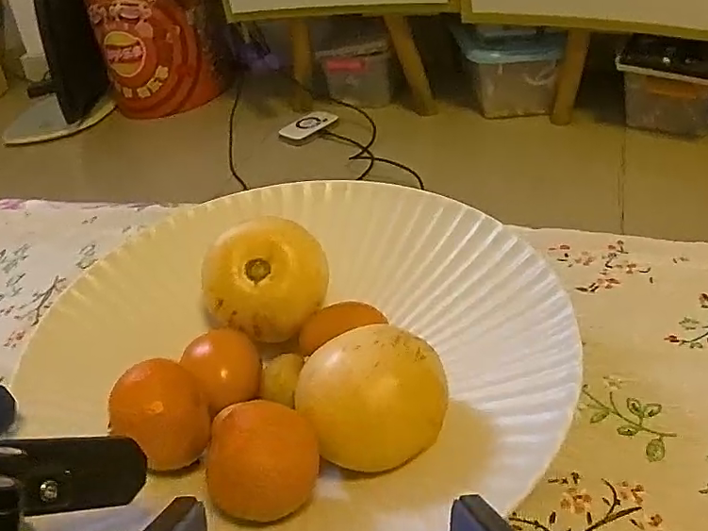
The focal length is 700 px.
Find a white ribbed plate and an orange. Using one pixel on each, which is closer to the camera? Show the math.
White ribbed plate: pixel (436, 263), depth ≈ 28.4 cm
Orange: pixel (263, 450), depth ≈ 20.3 cm
Compare the depths: 20.3 < 28.4
Closer to the camera: orange
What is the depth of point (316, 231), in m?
0.31
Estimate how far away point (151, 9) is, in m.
1.14
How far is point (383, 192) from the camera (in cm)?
30.9
